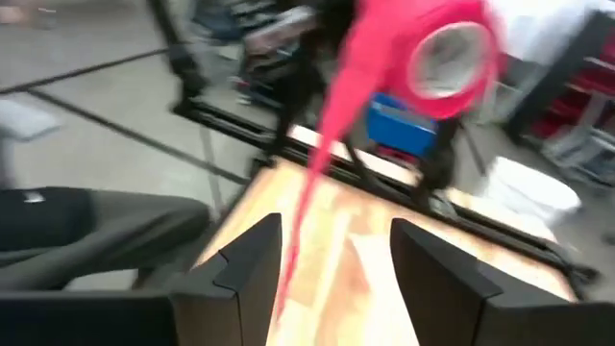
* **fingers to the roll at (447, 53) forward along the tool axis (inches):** 1.3
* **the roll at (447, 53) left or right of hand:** right
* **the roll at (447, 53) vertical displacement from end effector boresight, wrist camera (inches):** up by 2.3
